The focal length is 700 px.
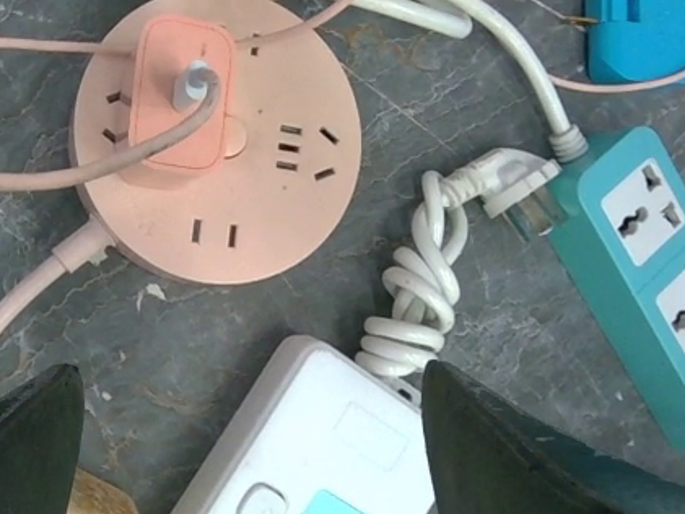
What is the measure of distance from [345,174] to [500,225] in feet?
0.303

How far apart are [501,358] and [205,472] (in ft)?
0.463

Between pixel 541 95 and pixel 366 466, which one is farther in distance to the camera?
pixel 541 95

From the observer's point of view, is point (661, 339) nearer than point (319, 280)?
No

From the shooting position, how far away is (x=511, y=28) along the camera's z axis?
296mm

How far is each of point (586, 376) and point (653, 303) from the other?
0.154 feet

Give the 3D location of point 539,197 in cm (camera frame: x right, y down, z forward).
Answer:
(7.9, -2.4, 30.1)

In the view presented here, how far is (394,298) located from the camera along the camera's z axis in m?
0.295

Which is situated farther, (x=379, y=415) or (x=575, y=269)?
(x=575, y=269)

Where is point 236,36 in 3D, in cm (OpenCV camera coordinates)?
(-3.7, -7.5, 24.0)

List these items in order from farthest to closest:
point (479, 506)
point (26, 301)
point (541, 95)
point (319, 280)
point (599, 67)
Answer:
point (599, 67)
point (541, 95)
point (319, 280)
point (26, 301)
point (479, 506)

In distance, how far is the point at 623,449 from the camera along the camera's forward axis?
0.343 meters

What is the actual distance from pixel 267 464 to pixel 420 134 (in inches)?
5.85

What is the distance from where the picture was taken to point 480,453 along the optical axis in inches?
4.37

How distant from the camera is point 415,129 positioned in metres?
0.300

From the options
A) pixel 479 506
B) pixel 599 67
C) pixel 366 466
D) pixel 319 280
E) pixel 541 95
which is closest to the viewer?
pixel 479 506

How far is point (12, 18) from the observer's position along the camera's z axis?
0.776 ft

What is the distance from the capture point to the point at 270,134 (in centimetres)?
24.4

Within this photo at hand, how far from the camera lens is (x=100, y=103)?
22.0cm

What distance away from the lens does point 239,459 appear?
23.8 cm

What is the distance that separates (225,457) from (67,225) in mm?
100

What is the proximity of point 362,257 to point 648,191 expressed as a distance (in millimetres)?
123

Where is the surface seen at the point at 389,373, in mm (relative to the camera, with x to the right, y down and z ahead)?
(17, 44, 268)
